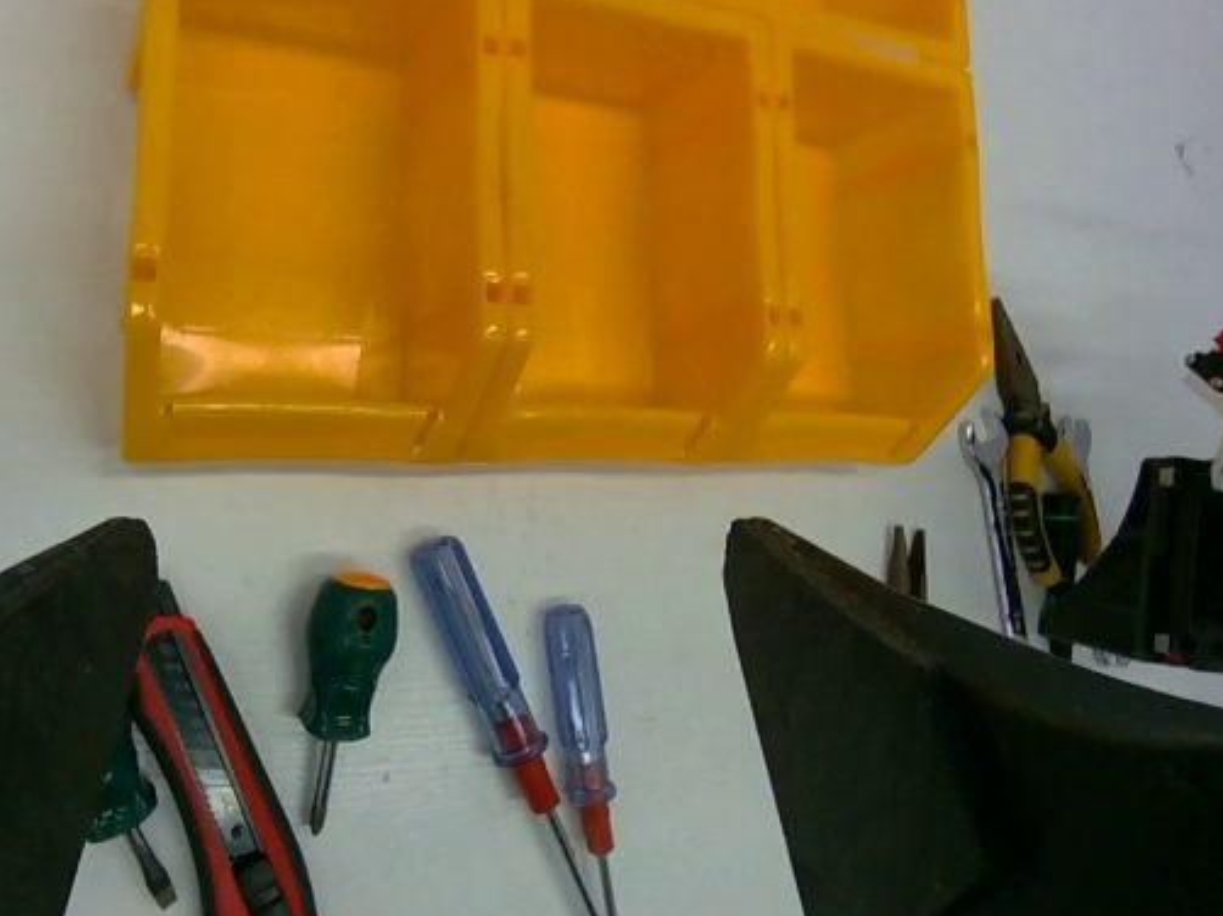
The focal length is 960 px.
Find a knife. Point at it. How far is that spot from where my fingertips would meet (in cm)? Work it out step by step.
Where the fingertips would meet: pixel (436, 536), depth ≈ 14.9 cm
Knife: pixel (215, 797), depth ≈ 32.9 cm
Forward = object depth − fingertip depth = 32.9 − 14.9 = 18.0 cm
Right of the fingertips ≈ -8.4 cm
Down from the fingertips ≈ 11.1 cm
Distance = √(forward² + right² + down²) = √(18.0² + (-8.4)² + 11.1²) = 22.8 cm
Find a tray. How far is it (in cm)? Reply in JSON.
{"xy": [493, 286], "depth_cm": 31.9}
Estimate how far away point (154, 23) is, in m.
0.281
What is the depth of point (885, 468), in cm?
49.1
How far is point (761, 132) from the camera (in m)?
0.373
